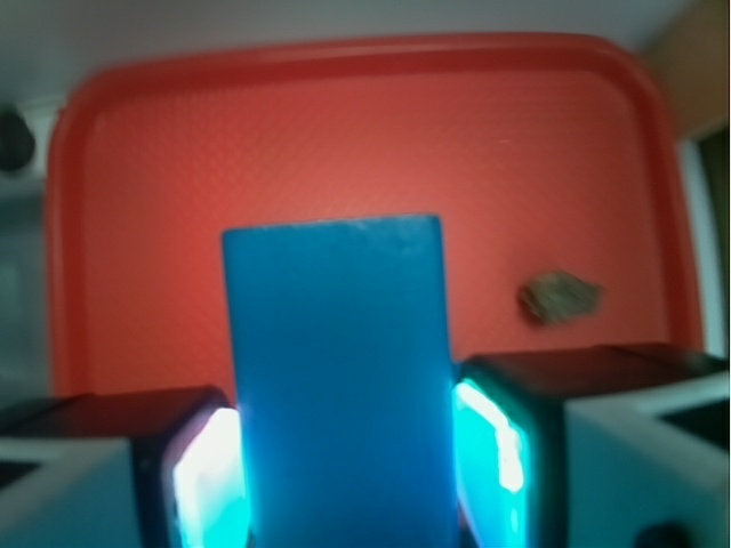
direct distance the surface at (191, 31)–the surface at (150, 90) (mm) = 48
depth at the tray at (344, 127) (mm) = 240
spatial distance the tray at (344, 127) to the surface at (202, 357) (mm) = 171
